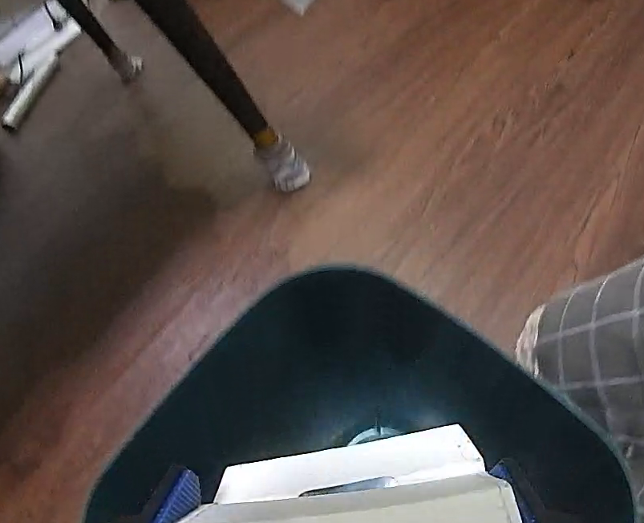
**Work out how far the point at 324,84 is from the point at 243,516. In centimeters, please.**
~76.0 centimeters

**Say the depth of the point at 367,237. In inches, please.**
~23.5 inches

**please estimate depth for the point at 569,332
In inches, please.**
~10.5 inches

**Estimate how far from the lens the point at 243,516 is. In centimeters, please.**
~9.5 centimeters

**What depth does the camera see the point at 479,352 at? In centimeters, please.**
~22.2 centimeters

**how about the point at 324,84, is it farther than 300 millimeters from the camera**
yes

